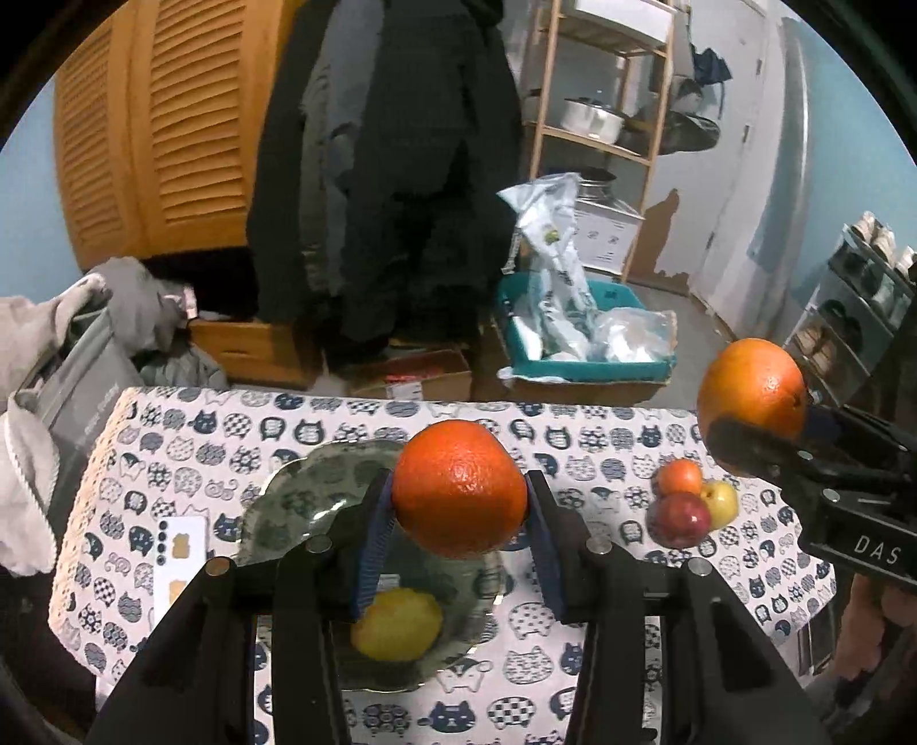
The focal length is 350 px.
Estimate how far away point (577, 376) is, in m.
0.580
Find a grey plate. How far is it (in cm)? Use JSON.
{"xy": [297, 505], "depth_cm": 33.8}
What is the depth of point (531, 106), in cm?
72.3
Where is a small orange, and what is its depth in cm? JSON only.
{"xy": [459, 492], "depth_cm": 9.5}
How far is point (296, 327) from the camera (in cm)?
74.9
